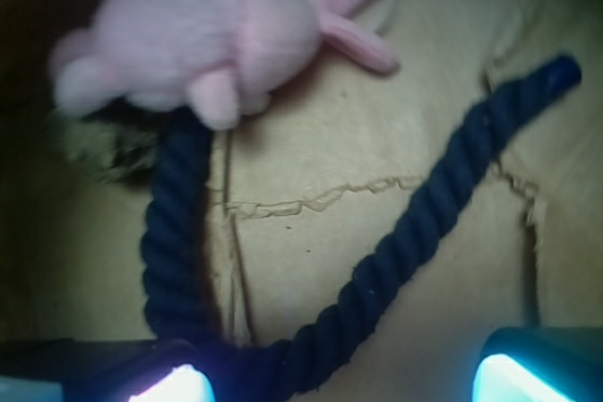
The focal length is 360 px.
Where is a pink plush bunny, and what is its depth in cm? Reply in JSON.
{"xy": [194, 40], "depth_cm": 8.6}
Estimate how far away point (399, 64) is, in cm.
12.1
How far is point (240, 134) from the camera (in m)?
0.127
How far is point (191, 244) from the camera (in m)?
0.114
